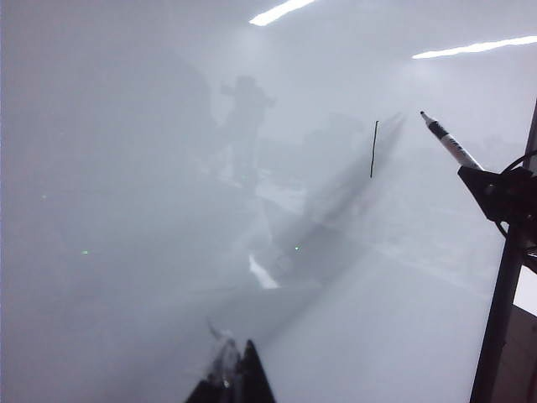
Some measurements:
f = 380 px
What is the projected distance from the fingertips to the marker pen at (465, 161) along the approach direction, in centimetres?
approximately 34.5 centimetres

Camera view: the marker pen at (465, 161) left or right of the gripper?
right

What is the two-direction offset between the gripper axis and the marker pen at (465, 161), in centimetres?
22.4 centimetres to the right, 9.3 centimetres down

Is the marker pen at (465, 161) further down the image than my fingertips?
no

